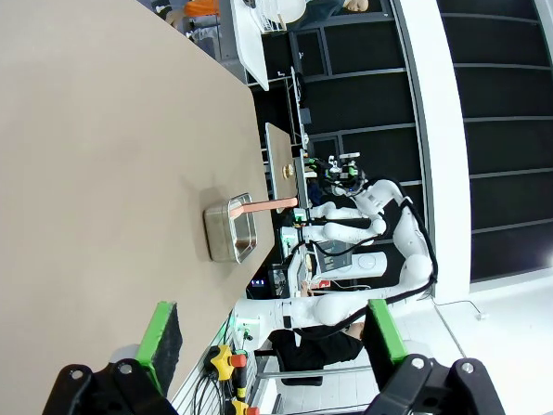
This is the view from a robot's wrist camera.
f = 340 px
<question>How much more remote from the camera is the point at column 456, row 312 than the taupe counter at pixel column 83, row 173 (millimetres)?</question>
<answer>Around 3129 mm</answer>
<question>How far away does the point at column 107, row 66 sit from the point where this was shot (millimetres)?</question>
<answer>Around 356 mm</answer>
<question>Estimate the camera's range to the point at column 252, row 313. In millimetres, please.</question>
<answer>Around 1118 mm</answer>
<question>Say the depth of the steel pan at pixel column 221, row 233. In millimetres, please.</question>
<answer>Around 617 mm</answer>
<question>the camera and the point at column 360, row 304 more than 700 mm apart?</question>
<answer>Yes</answer>
